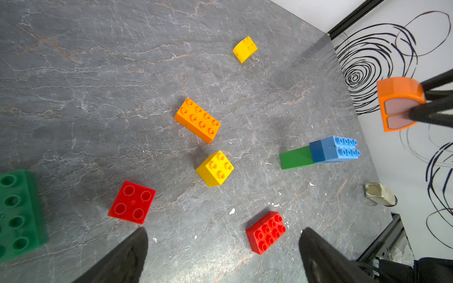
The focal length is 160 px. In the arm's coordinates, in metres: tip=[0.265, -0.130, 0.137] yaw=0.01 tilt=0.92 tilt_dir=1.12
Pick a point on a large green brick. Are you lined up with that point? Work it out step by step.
Large green brick: pixel (296, 158)
Going straight down, the gripper lands at: (172, 215)
Error right in the image ≈ 0.208 m
Error up in the image ≈ 0.087 m
Image right, in the arm's axes = (cos(yaw), sin(yaw)) = (cos(0.01), sin(0.01)) = (1.000, 0.010)
Image up, in the arm's axes = (-sin(yaw), cos(yaw)) = (-0.010, 1.000)
Move = error right × image right + error up × image up = 0.208 × (1.000, 0.010) + 0.087 × (-0.010, 1.000) = (0.207, 0.089) m
Goal = tip + move = (0.265, -0.130) + (0.207, 0.089) = (0.472, -0.041) m
Length of the move = √(0.207² + 0.089²) = 0.225 m
Lined up (within 0.02 m)? 0.225 ≥ 0.02, so no
